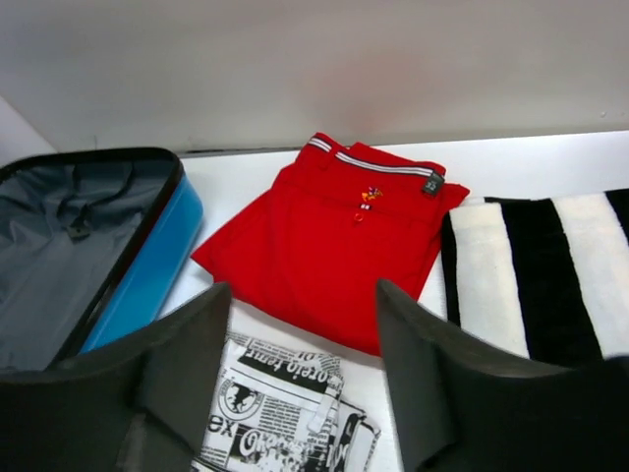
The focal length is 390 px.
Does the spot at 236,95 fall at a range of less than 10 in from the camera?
no

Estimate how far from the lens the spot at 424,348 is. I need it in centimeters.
roughly 8.4 cm

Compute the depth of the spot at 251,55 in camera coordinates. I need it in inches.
roughly 23.3 in

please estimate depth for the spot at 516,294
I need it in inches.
roughly 15.5 in

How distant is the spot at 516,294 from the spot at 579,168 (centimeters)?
roughly 25.2 cm

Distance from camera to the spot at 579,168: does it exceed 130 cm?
no

